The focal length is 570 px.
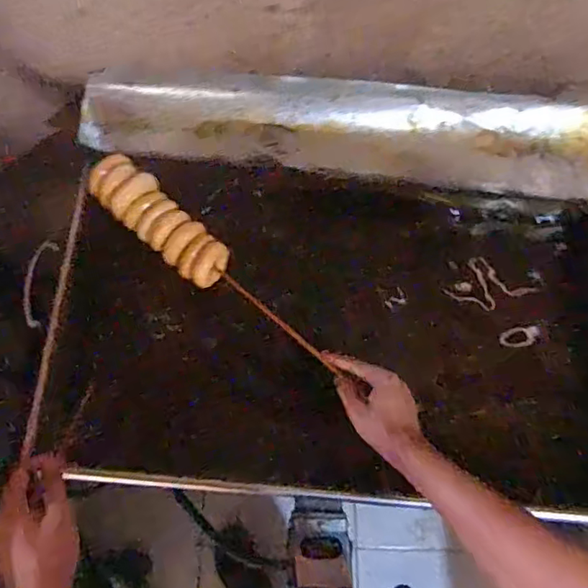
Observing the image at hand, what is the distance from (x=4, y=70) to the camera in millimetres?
793

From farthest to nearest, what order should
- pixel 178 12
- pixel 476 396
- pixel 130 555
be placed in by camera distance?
pixel 130 555 > pixel 476 396 > pixel 178 12

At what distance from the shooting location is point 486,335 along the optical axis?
38.43 inches

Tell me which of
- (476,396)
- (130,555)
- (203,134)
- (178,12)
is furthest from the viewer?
(130,555)

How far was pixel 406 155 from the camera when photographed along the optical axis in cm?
94.9

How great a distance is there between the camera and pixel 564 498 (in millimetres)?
923

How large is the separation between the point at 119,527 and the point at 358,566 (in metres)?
0.617

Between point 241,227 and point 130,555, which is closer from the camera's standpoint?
point 241,227

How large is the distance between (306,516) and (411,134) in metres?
0.639

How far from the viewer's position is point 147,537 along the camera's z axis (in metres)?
1.505

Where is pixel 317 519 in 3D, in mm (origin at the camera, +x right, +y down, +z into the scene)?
(33, 360, 954)

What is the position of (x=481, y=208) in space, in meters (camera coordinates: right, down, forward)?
(0.300, -0.141, 0.949)

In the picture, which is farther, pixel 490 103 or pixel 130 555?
pixel 130 555

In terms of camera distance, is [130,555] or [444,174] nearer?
[444,174]

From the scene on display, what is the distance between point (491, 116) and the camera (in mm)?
932

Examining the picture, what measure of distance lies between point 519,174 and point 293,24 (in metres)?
0.453

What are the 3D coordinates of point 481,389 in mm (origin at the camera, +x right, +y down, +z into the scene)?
(304, 154, 985)

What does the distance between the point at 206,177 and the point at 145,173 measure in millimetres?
100

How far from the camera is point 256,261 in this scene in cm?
96.9

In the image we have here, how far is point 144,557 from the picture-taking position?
1.485m

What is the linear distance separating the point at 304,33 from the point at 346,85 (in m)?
0.137

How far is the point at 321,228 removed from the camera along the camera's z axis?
3.188 ft

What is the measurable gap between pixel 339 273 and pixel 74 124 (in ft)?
1.652
